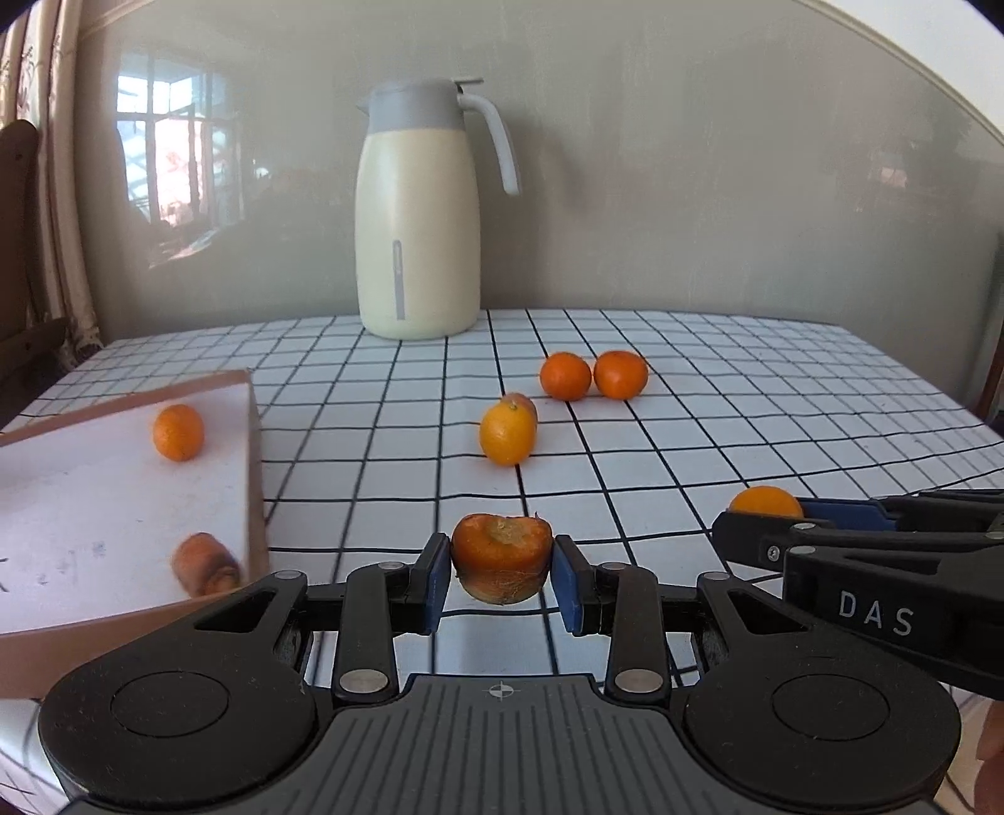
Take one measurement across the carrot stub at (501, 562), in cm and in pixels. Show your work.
Real size: about 2.9 cm
Opposite edges: (499, 604), (504, 517)
Size in pixels = sqrt((504 - 499)^2 + (604 - 517)^2) = 87 px
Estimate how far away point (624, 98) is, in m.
0.47
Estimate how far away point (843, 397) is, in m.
0.38
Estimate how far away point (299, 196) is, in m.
0.51
